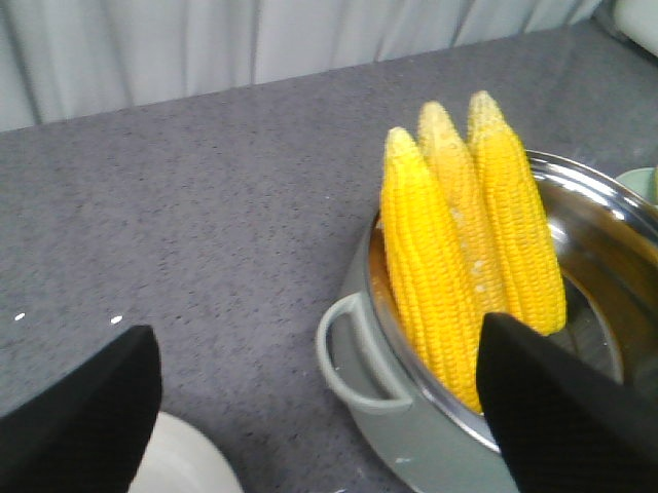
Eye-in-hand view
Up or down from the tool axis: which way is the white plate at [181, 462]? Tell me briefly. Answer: Go down.
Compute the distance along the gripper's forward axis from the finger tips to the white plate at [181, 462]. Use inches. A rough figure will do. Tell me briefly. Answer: The white plate at [181, 462] is 6 inches ahead.
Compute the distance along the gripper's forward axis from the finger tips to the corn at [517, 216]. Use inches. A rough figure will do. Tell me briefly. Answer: The corn at [517, 216] is 9 inches ahead.
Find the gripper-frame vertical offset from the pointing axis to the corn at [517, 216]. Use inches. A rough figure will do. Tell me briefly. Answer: Move 2 inches down.
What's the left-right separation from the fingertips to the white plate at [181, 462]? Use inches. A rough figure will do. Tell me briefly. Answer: About 3 inches left, I think.
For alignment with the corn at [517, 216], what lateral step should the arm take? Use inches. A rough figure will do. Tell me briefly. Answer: 6 inches right or so.
